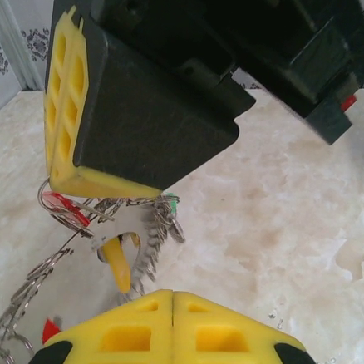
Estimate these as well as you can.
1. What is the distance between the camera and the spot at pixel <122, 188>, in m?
Its depth is about 0.107m.
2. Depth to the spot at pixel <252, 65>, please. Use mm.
The depth is 91mm.
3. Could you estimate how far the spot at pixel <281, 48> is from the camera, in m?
0.072m from the camera.
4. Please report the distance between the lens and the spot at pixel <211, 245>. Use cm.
Roughly 35.6cm from the viewpoint.
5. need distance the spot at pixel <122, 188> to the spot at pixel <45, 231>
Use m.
That's roughly 0.334m.
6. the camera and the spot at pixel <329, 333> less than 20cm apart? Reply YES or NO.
NO
